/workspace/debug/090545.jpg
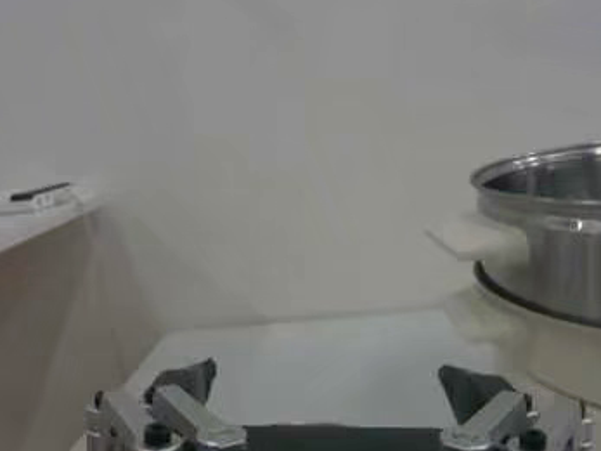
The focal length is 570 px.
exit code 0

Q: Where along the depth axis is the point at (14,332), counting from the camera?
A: approximately 32.6 in
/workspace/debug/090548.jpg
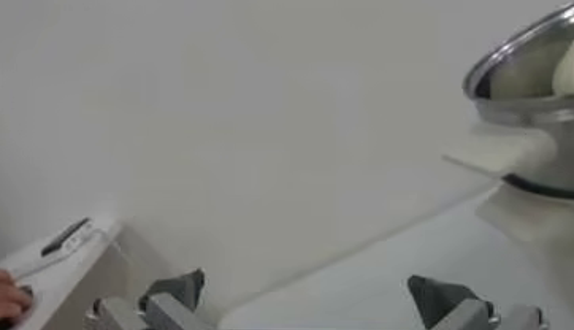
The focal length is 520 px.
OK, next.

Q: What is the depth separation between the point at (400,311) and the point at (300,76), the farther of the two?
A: approximately 4.3 in
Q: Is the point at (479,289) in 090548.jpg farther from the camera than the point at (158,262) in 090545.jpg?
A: no
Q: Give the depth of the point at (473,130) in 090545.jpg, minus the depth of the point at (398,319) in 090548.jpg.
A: 4.9 in
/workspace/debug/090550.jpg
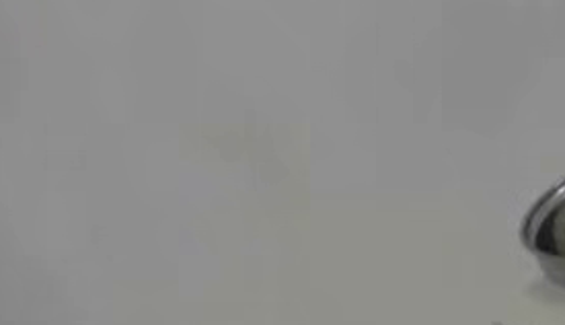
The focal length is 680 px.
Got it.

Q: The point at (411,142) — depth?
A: approximately 27.3 in
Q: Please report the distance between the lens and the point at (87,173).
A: approximately 28.6 in
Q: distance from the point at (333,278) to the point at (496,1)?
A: approximately 12.7 in
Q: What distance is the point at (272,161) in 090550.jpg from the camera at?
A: approximately 27.9 in
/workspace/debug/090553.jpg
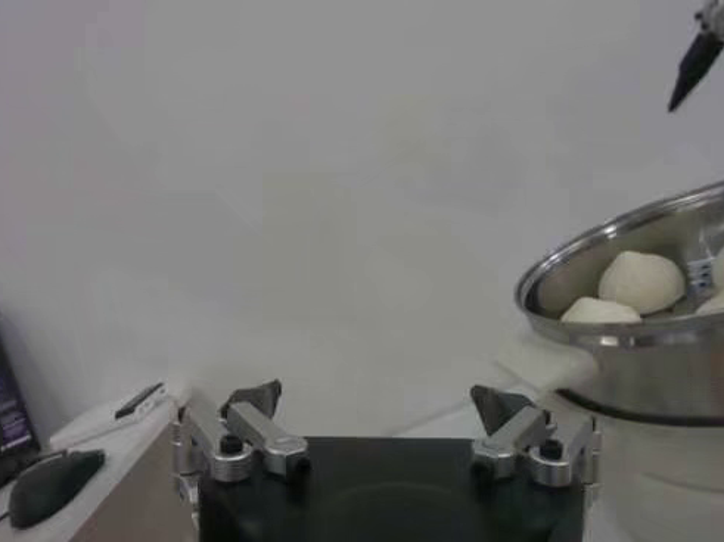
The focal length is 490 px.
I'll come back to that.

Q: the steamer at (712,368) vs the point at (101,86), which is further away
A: the point at (101,86)
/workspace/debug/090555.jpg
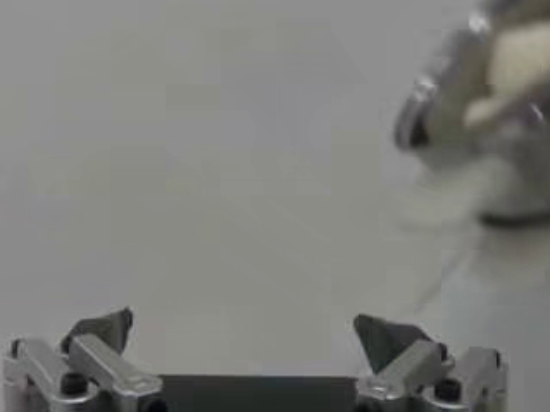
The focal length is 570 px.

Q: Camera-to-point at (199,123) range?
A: approximately 26.3 in
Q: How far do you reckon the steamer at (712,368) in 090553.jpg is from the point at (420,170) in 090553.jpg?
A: approximately 17.9 in
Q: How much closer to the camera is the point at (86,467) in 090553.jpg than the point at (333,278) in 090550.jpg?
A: 7.3 in
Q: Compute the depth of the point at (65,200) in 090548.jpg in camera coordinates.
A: approximately 29.8 in
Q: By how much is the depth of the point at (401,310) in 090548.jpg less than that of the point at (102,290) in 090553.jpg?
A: 5.6 in
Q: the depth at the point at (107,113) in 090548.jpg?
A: approximately 28.3 in
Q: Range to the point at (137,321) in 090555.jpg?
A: approximately 27.5 in
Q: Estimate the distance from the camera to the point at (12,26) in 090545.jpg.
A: approximately 29.6 in
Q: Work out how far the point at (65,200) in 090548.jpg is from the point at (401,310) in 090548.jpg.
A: approximately 19.4 in
